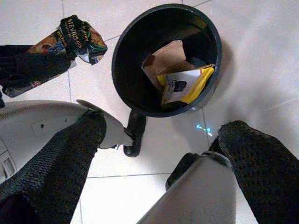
Is point [271, 93] out past 800 mm from the camera? Return a boolean.
Answer: false
Which is at a greater distance from the camera, point [45, 124] or point [38, 159]?
Answer: The farther one is point [45, 124].
Could you estimate how far point [117, 72] is from the camera?
Answer: 470 mm or so.
For this image, is point [198, 168] less than 330 mm away from the camera? Return a boolean.
Answer: true
